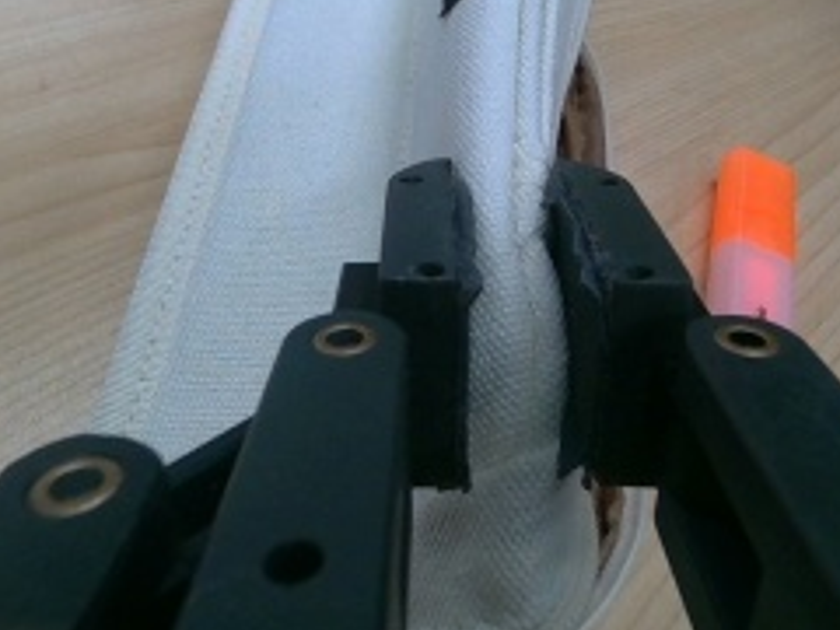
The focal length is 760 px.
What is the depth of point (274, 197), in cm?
19.3
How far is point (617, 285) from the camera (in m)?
0.08
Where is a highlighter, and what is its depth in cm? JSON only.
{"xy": [750, 239], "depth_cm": 22.3}
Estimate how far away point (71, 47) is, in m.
0.21
